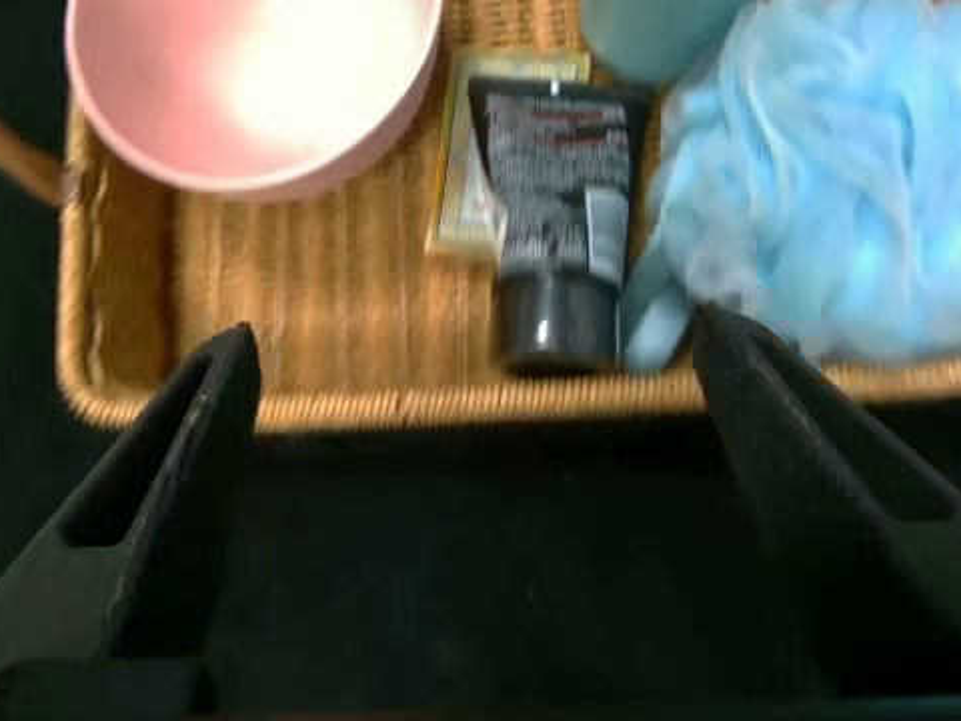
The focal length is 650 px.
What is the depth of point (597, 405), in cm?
22.2
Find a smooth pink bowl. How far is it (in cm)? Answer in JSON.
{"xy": [251, 97], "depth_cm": 30.5}
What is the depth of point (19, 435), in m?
0.31
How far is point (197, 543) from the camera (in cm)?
9.3
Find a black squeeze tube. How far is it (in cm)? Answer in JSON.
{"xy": [559, 129], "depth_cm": 25.3}
